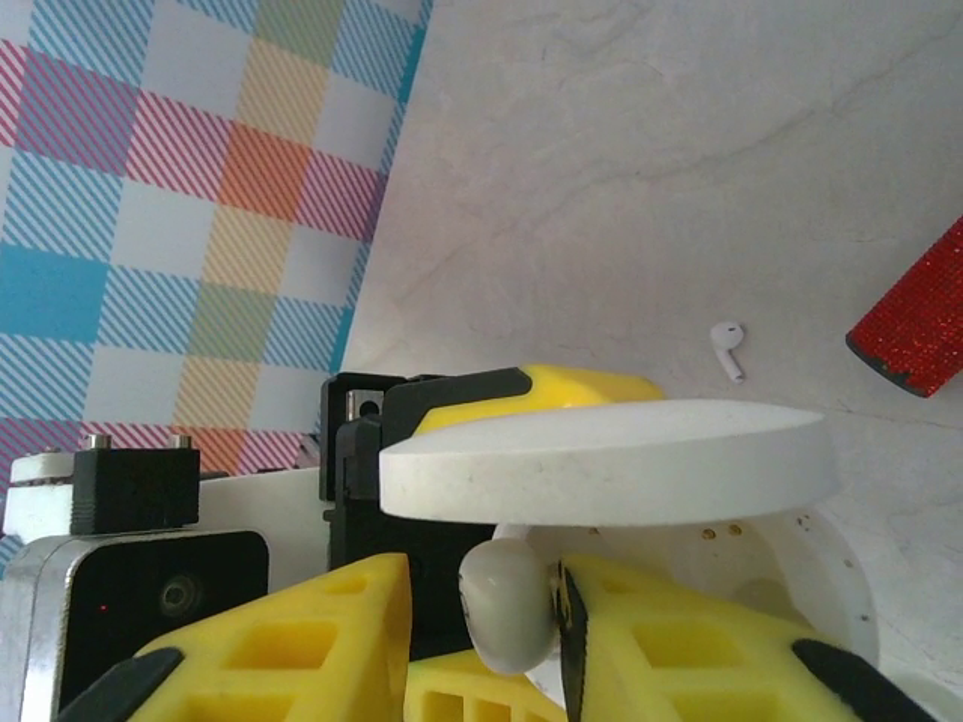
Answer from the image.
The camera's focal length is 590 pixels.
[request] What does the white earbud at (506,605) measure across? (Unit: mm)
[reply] 13mm
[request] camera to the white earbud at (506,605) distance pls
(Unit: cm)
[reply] 8.0cm
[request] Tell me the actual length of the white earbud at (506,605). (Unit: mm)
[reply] 18mm
